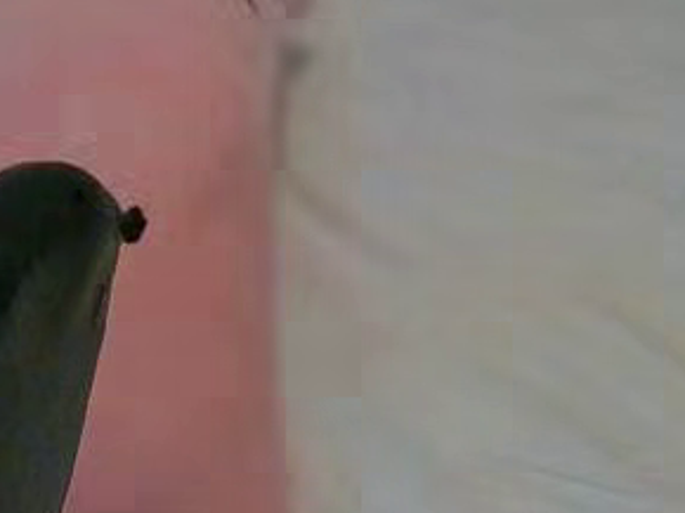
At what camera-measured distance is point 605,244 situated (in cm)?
42.0

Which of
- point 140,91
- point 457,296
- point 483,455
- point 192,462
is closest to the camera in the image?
point 192,462

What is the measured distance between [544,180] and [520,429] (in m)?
0.16

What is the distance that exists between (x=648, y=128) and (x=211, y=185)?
308 millimetres

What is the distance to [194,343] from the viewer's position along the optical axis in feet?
0.79

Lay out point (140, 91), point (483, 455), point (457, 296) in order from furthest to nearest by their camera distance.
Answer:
point (457, 296) > point (483, 455) > point (140, 91)

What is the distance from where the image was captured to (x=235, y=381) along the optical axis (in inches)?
9.63

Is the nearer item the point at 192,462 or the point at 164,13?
the point at 192,462

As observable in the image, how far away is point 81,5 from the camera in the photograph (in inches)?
11.51

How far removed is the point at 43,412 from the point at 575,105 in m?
0.47

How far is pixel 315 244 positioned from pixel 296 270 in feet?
0.06

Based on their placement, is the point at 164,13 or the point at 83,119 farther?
the point at 164,13

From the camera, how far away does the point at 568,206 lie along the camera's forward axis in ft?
1.45

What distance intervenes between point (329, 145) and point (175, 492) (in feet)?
0.91

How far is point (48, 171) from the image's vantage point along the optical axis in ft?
0.32

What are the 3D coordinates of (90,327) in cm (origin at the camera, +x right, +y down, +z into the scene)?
(-2.5, 0.7, 9.7)

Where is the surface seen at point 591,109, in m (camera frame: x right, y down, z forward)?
(0.135, -0.079, 0.513)

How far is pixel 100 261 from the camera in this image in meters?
0.10

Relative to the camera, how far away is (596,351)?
36.9 cm

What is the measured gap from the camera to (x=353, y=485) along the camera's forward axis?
320 mm

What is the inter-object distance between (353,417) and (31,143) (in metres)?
0.15

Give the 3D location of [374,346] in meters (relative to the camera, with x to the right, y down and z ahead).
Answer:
(0.012, 0.033, 0.369)
